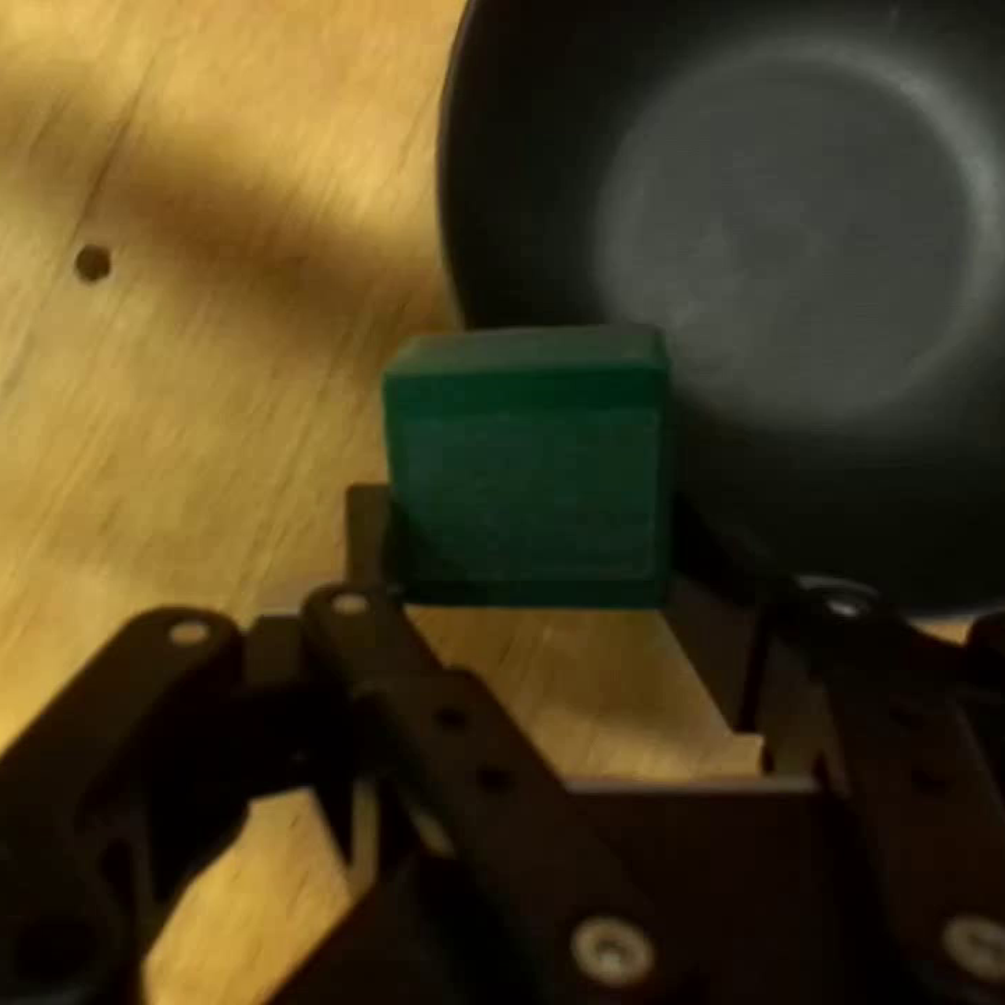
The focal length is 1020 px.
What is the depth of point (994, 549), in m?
0.206
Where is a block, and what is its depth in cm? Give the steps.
Location: (524, 406)
Edges: (391, 472), (669, 465)
Span in pixels = √((669 − 391)² + (472 − 465)²) = 278 px
Real span ≈ 4.1 cm
Distance from the camera = focal length × real span / span in pixels = 1020 × 4.1 / 278 = 15.0 cm
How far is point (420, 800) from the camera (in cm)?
8.6
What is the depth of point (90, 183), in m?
0.290
